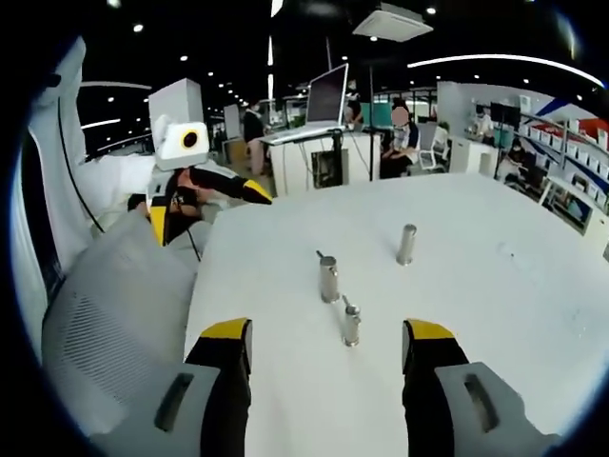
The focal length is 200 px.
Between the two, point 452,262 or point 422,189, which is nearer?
point 452,262

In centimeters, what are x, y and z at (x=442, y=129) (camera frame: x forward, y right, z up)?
(244.3, 200.6, 163.1)

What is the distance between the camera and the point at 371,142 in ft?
5.785

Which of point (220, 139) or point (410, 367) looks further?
point (220, 139)

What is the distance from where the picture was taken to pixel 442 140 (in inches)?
100.07

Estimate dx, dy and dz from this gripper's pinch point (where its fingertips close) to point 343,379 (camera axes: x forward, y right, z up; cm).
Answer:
(3.9, 2.4, -8.7)

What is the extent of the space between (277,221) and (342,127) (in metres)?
0.409

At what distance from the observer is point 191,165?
23.9 centimetres

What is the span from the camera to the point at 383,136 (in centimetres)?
205.5

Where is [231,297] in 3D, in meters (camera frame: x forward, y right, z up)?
(0.274, -0.127, -0.097)

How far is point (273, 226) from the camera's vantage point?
0.444 meters

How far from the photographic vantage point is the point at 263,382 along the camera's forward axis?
6.50 inches

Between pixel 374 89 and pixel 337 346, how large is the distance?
6.666ft

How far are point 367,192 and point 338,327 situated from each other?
0.431 meters

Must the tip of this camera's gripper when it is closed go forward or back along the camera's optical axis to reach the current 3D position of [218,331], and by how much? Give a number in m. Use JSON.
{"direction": "back", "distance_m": 0.040}

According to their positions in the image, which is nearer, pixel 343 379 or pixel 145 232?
pixel 343 379

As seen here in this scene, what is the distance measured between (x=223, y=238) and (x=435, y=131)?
8.647ft

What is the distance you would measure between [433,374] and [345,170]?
221.3 centimetres

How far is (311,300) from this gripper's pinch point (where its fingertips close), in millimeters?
140

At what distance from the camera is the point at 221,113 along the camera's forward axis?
4.072 meters

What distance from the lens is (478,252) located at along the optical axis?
0.295 m

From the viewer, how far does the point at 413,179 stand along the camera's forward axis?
65.7cm

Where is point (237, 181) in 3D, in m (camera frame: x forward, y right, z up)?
(0.267, -0.112, 0.073)

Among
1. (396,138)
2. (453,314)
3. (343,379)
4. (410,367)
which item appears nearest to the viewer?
(410,367)

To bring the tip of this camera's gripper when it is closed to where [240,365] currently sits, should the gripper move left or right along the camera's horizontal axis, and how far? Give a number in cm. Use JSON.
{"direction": "left", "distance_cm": 3.6}

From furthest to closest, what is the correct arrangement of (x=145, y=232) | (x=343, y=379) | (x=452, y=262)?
(x=452, y=262)
(x=145, y=232)
(x=343, y=379)

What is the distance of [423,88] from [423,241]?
19.069ft
